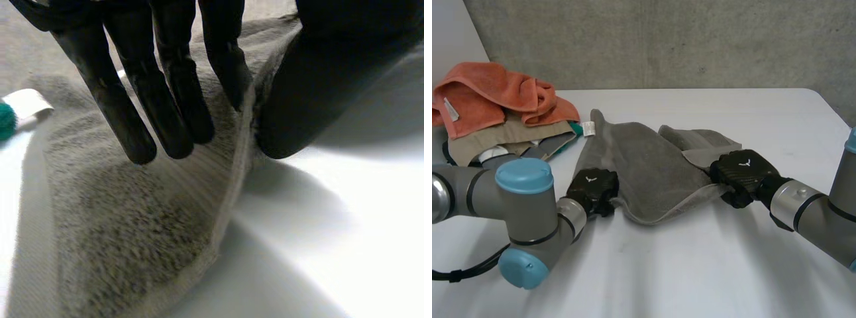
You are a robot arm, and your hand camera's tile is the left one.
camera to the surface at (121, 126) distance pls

0.118 m.

